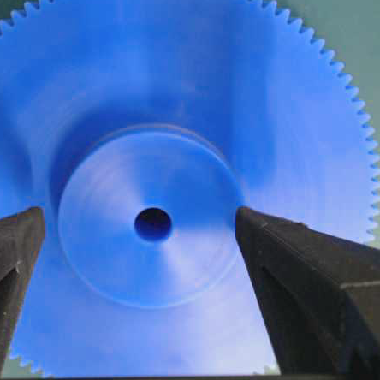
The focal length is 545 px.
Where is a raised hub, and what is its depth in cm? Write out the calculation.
Location: (150, 218)
Opposite edges: (140, 305), (158, 125)
Span in the image = √((158 − 140)² + (305 − 125)²) = 181 px
Actual span ≈ 6.2 cm
Depth = focal length × actual span / span in the image = 545 × 6.2 / 181 = 18.7 cm
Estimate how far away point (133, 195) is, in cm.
17.5
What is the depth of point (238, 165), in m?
0.182
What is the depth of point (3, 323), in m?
0.133
